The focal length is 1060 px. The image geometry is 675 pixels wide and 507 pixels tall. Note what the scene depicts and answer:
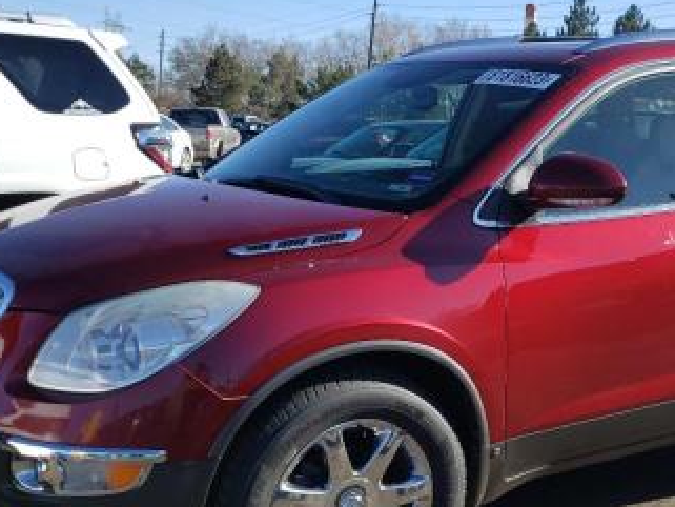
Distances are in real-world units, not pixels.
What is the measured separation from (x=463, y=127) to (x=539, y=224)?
51cm

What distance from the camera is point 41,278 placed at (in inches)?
121

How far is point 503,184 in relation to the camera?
137 inches

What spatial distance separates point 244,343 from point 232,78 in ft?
228

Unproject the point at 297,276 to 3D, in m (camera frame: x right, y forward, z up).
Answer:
(-0.11, 3.10, -0.07)

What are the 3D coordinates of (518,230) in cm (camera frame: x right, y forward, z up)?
(59, 346, 8)

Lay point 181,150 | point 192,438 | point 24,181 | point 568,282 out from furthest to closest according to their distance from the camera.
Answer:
point 181,150 → point 24,181 → point 568,282 → point 192,438

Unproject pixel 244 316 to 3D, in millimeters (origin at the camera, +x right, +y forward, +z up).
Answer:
(-255, 2986, -177)

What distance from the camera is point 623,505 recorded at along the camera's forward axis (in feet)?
14.1

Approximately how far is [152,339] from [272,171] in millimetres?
1349

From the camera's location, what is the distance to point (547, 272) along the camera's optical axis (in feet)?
11.4

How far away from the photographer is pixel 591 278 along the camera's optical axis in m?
3.56

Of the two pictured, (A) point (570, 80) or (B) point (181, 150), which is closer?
(A) point (570, 80)

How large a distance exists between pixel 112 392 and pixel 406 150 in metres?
1.54

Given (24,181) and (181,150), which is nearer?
(24,181)

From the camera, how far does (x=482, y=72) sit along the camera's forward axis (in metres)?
4.06

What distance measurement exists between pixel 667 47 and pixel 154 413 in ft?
8.00

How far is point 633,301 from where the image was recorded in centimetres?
366

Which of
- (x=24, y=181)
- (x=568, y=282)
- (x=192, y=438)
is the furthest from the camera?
(x=24, y=181)

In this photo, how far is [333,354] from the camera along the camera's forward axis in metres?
3.06

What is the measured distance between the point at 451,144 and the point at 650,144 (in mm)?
784

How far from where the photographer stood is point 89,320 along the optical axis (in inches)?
115

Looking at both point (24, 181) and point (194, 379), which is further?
point (24, 181)
